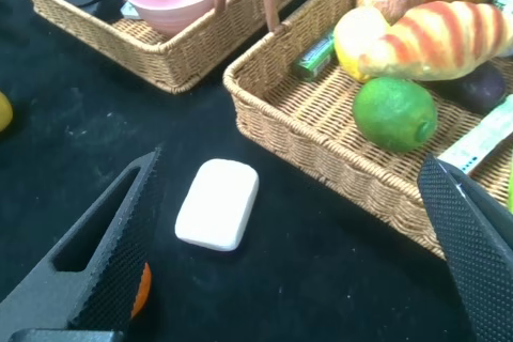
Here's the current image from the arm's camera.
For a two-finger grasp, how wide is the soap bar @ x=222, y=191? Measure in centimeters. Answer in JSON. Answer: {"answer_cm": 6.1}
